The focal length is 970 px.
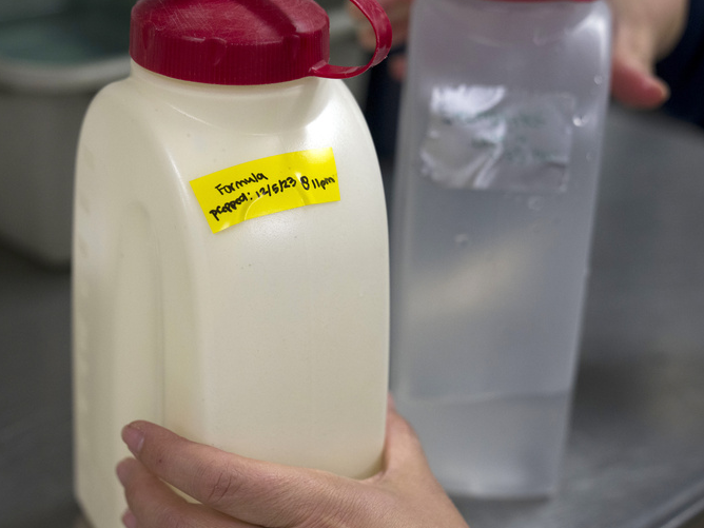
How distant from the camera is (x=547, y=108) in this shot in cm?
65

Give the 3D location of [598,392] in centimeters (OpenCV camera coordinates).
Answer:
(23, 12, 91)

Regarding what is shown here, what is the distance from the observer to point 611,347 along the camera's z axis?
98cm

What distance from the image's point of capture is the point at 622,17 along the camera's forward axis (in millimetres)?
910

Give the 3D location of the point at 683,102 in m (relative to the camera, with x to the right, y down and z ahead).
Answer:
(0.34, -0.17, 1.03)

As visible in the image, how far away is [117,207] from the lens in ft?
1.75

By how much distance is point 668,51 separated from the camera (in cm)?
101

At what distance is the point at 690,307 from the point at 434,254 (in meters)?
0.47

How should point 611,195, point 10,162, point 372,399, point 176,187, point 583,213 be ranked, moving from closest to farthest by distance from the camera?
1. point 176,187
2. point 372,399
3. point 583,213
4. point 10,162
5. point 611,195

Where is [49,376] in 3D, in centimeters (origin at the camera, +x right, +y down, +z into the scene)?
(-28, 10, 87)

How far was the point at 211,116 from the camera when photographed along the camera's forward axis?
0.50 m

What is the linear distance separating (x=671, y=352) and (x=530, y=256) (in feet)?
1.17

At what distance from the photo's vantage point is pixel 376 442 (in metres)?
0.59

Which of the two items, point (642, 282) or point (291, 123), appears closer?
point (291, 123)

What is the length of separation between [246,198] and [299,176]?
33mm

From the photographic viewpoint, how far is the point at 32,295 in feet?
3.25

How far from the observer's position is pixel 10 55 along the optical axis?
131 cm

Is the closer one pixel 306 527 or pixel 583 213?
pixel 306 527

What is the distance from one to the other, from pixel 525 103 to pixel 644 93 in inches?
6.3

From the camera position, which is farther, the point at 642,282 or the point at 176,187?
the point at 642,282

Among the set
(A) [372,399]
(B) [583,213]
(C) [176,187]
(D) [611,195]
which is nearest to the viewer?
(C) [176,187]

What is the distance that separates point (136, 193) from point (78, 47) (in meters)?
0.93

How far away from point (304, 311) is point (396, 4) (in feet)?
1.54
